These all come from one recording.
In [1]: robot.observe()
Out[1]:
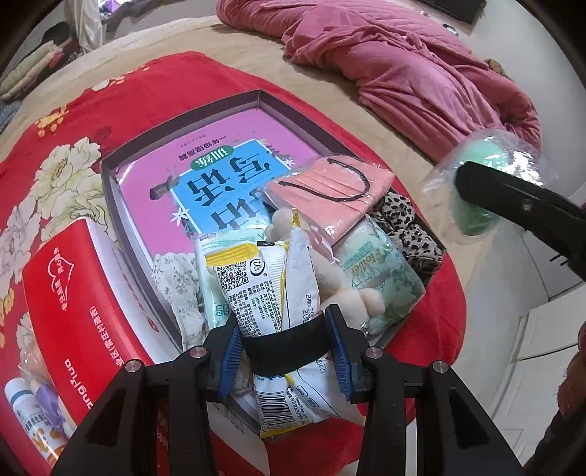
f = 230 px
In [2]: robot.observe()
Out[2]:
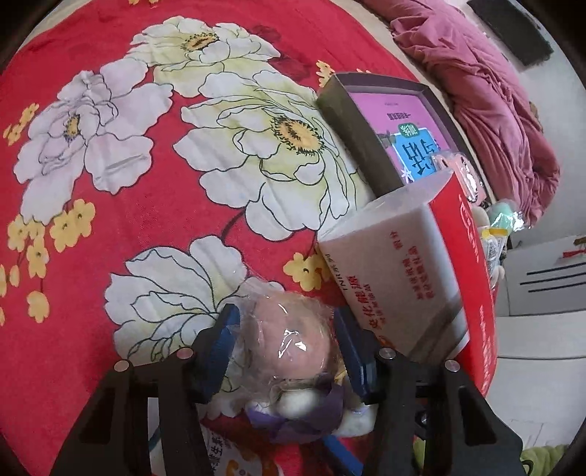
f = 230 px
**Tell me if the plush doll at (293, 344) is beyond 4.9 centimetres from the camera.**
yes

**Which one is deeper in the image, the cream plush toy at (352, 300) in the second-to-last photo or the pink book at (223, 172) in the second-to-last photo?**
the pink book

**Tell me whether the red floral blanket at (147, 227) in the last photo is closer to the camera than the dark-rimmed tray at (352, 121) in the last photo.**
yes

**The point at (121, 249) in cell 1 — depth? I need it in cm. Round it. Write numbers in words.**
fourteen centimetres

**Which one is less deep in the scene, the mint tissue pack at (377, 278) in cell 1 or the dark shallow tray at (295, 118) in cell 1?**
the mint tissue pack

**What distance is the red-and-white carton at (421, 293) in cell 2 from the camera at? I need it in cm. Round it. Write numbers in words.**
ten centimetres

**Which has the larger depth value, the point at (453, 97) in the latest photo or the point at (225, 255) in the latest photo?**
the point at (453, 97) in the latest photo

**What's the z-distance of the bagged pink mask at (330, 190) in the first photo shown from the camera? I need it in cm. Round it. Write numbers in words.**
eighteen centimetres

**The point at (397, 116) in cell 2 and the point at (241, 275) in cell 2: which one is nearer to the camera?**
the point at (241, 275) in cell 2

